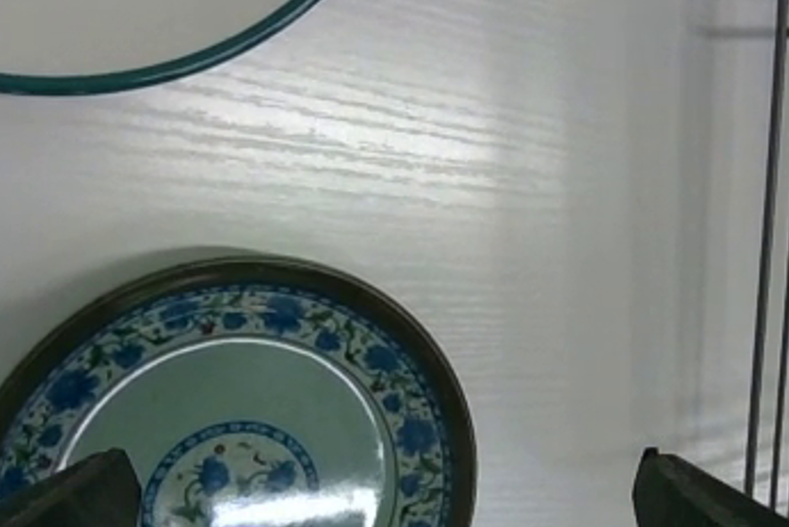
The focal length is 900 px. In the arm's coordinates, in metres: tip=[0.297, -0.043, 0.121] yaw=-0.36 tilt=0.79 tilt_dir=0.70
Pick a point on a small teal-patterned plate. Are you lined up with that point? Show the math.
Small teal-patterned plate: pixel (283, 407)
Going straight down, the gripper lands at: (214, 355)
Gap right in the image ≈ 0.021 m
Gap up in the image ≈ -0.018 m
Image right, in the arm's axes = (cos(yaw), sin(yaw)) = (cos(-0.36), sin(-0.36)) = (0.936, -0.352)
Image up, in the arm's axes = (-sin(yaw), cos(yaw)) = (0.352, 0.936)
Move = gap right × image right + gap up × image up = 0.021 × (0.936, -0.352) + (-0.018) × (0.352, 0.936) = (0.013, -0.024) m
New position = tip + move = (0.297, -0.043) + (0.013, -0.024) = (0.310, -0.067) m
Length of the move = √(0.013² + (-0.024)²) = 0.027 m
Lined up (within 0.02 m)? 0.027 ≥ 0.02, so no
